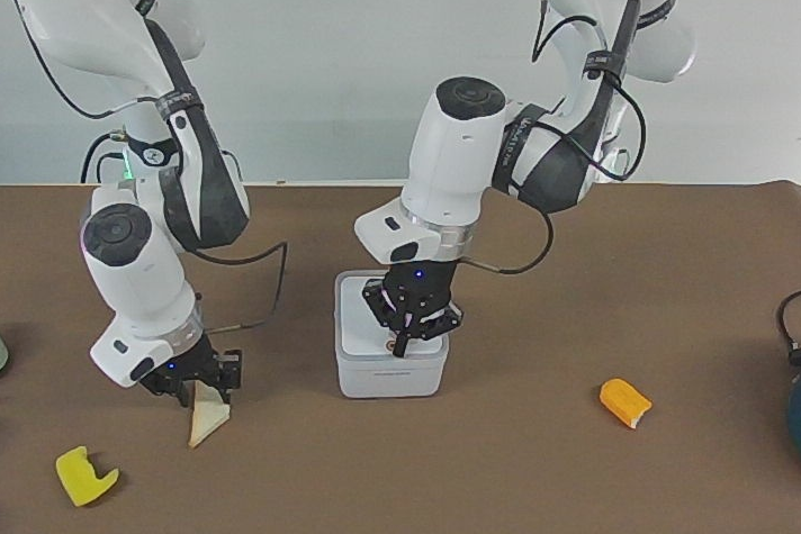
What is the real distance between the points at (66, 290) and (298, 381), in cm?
41.1
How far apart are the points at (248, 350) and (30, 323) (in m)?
0.34
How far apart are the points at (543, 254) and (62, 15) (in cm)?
78.4
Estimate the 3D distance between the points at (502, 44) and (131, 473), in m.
1.37
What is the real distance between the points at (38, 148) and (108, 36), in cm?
138.5
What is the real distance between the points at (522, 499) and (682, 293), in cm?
45.2
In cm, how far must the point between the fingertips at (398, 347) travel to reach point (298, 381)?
18.3
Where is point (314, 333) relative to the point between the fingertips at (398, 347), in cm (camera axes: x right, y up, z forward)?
-12.4, 1.6, 15.2
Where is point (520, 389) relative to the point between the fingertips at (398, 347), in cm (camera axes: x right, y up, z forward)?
18.1, -6.5, 10.4
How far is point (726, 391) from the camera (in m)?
1.01
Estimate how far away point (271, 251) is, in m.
1.16
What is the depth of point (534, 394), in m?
1.00
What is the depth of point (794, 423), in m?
0.96
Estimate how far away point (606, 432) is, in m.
0.97
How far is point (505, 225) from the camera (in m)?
1.20
